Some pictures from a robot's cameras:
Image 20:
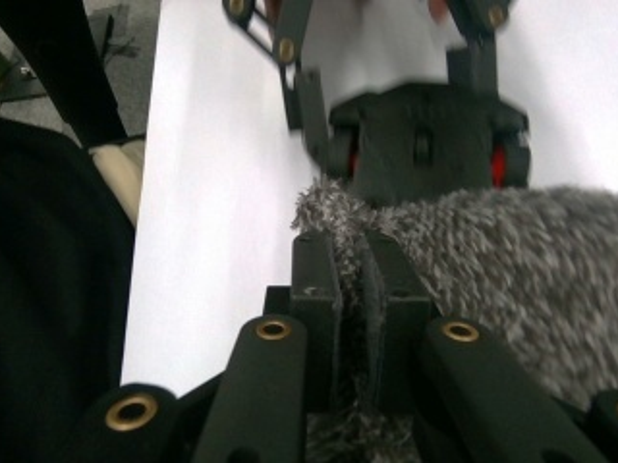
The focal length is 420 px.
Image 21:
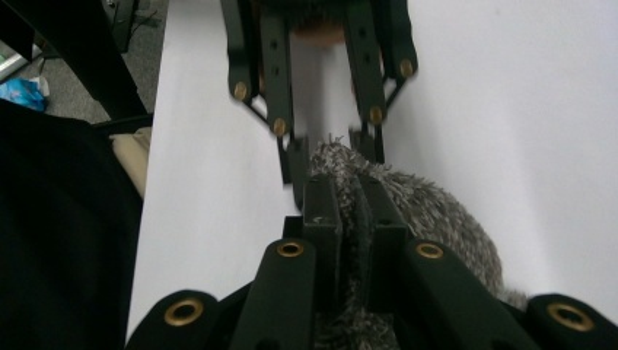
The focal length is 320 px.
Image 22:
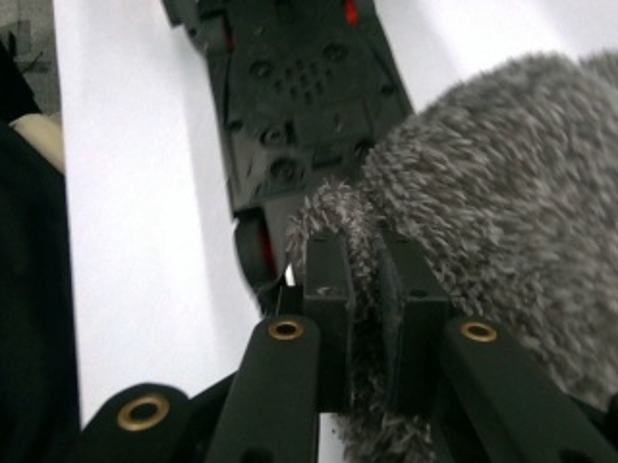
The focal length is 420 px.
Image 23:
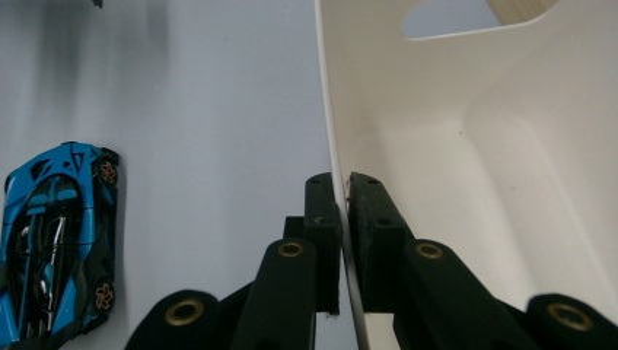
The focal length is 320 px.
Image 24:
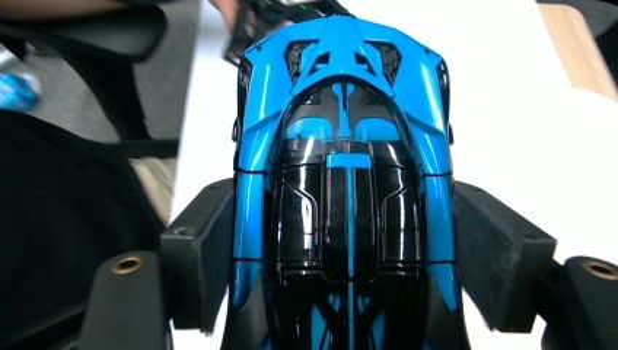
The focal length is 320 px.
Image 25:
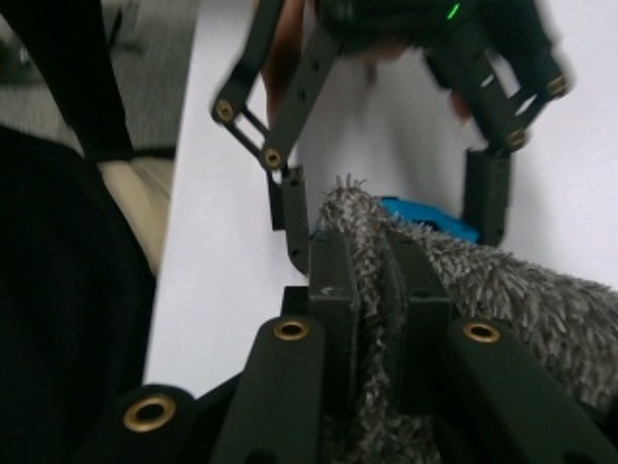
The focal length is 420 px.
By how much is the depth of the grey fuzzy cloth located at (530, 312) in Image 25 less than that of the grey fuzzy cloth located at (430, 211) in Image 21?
20 millimeters
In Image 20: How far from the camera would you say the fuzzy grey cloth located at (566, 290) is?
about 93 millimeters
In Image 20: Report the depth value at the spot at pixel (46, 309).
about 231 millimeters
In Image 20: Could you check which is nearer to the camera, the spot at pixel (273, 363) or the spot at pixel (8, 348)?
the spot at pixel (273, 363)
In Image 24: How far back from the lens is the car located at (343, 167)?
about 81 millimeters
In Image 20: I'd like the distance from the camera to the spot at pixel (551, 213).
about 103 millimeters
